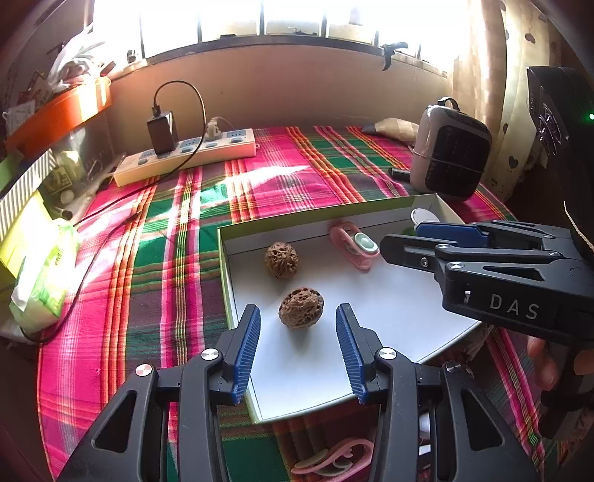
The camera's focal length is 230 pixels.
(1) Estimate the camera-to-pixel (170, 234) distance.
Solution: 0.220m
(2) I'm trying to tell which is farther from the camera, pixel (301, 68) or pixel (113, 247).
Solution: Pixel (301, 68)
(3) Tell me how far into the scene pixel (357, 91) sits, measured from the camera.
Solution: 0.446m
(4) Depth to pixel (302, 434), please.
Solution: 0.111m
